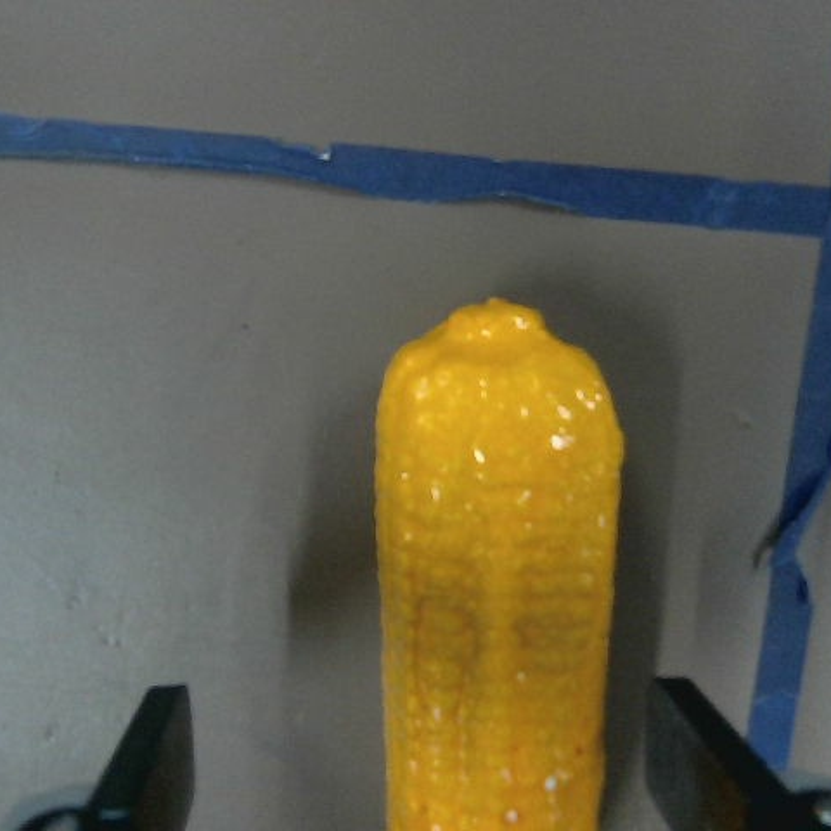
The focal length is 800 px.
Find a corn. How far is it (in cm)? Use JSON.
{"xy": [499, 433], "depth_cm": 12.4}
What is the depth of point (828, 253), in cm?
15.4
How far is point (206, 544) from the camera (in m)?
0.162
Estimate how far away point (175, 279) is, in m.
0.155
